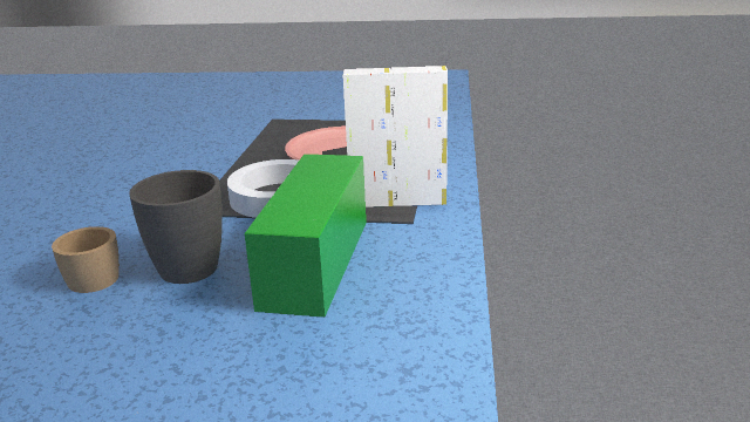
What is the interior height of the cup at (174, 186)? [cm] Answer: 8.0
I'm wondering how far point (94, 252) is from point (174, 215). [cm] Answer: 8.2
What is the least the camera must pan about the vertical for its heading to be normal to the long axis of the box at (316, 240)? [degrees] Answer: 79
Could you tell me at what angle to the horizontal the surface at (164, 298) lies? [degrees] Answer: 0
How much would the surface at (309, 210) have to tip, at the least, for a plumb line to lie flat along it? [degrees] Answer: 90
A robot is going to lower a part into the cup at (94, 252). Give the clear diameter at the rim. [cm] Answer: 4.4
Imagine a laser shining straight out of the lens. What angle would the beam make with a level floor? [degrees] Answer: 26
